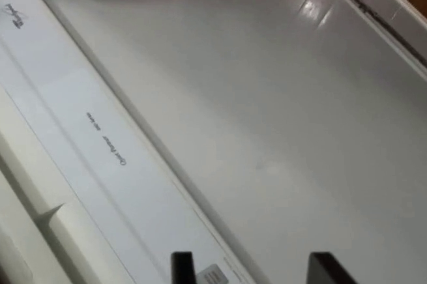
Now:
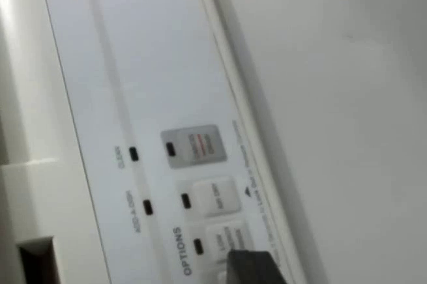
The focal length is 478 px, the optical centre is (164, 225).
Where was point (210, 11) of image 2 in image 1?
[184, 193]
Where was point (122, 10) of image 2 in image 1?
[138, 212]
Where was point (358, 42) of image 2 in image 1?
[266, 167]
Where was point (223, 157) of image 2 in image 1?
[226, 281]
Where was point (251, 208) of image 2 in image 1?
out of view
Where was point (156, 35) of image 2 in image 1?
[162, 221]
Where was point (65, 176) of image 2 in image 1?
out of view
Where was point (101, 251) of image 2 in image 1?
out of view
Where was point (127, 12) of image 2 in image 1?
[140, 212]
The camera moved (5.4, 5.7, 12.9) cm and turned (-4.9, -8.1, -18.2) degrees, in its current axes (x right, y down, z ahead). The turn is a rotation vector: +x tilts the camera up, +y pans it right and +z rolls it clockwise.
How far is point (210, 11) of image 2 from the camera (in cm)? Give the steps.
Match in image 1: (184, 193)
Lens distortion: small
With the camera's turn undone = (184, 193) rotated by (4.9, 8.1, 18.2) degrees = (268, 170)
Disparity in y = 170 - 11 = 159 px
Pixels from centre = 170 - 225 = -55 px
Depth = (focal length × move down - pixels from centre × move ahead) / disparity = (478 × 5.7 - (-55) × 12.9) / 159 = (2724.6 - (-709.5)) / 159 = 3434.1 / 159 = 21.6 cm
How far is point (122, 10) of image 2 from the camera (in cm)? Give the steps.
Match in image 1: (138, 212)
Lens distortion: small
With the camera's turn undone = (138, 212) rotated by (4.9, 8.1, 18.2) degrees = (217, 175)
Disparity in y = 175 - 10 = 165 px
Pixels from centre = 175 - 225 = -50 px
Depth = (focal length × move down - pixels from centre × move ahead) / disparity = (478 × 5.7 - (-50) × 12.9) / 165 = (2724.6 - (-645)) / 165 = 3369.6 / 165 = 20.4 cm
